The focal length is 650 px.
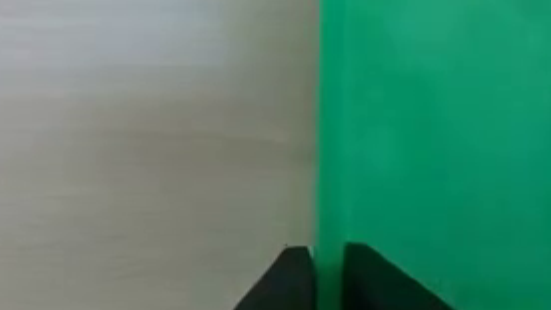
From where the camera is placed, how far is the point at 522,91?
160 millimetres

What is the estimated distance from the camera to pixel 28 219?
151 millimetres

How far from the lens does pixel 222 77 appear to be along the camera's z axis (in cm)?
16.0

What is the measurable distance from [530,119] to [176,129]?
87 millimetres

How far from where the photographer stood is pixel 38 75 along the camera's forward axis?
0.489ft

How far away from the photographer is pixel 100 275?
0.517 ft

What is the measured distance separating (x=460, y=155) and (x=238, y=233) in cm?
5.9

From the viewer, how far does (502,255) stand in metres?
0.165

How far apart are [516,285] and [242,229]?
72mm

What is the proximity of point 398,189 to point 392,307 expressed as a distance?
0.082 metres

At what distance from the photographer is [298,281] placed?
9.0 cm

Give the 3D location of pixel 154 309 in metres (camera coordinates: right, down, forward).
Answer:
(-0.031, 0.039, 0.163)

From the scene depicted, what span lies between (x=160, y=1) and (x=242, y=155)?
0.042 metres

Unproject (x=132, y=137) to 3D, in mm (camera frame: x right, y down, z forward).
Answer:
(-35, -4, 157)

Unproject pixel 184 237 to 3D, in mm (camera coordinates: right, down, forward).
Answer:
(-23, 21, 162)

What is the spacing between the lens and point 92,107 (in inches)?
6.05

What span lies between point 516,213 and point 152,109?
9.4 cm

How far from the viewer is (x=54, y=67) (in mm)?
150
